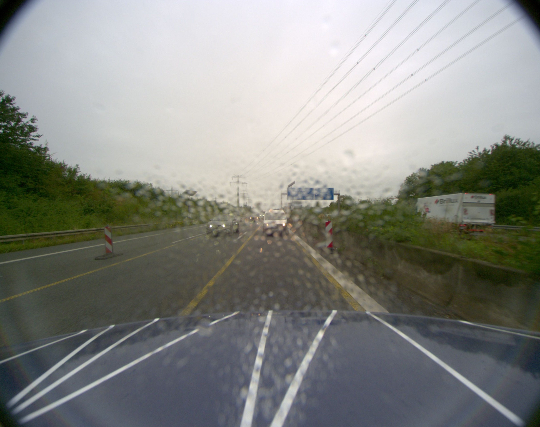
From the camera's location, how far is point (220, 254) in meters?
7.85

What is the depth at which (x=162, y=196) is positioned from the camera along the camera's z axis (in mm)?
37301

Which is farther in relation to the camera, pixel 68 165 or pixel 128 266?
pixel 68 165

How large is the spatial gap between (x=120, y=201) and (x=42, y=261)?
2318cm

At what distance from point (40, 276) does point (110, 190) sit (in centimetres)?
2669

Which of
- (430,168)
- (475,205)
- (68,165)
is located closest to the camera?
(475,205)

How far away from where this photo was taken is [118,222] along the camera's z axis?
20.5 metres

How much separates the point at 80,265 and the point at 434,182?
161ft

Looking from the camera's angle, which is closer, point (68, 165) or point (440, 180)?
point (68, 165)

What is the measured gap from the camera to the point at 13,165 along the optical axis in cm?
1444

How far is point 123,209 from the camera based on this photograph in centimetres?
2408

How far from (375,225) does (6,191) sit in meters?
23.4

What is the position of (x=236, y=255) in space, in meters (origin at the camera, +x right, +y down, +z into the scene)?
(-1.41, 1.61, 7.68)

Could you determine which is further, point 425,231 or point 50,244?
point 50,244

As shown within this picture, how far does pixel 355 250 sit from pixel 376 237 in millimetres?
1067

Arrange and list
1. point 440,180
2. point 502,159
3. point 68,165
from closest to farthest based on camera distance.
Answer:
point 68,165
point 502,159
point 440,180

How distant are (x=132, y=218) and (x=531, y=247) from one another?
27.8m

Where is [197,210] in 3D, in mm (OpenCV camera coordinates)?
(-19619, -1366, 50585)

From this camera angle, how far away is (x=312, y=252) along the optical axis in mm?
7813

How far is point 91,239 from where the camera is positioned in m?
13.3

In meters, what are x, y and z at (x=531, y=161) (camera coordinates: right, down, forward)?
(30.53, -6.37, 22.23)

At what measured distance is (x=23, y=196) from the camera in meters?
14.5

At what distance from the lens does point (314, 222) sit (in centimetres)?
1242
